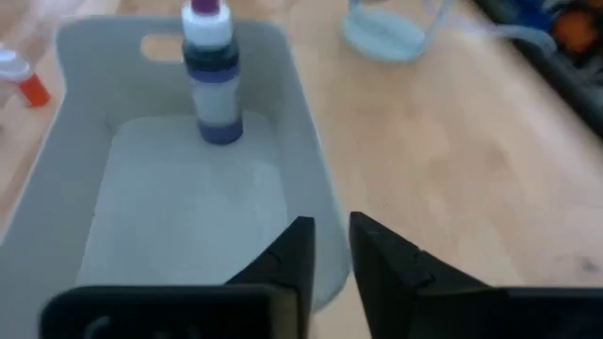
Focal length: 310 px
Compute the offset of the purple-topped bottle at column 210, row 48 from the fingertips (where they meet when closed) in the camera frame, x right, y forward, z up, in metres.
-0.063, 0.065, 0.088
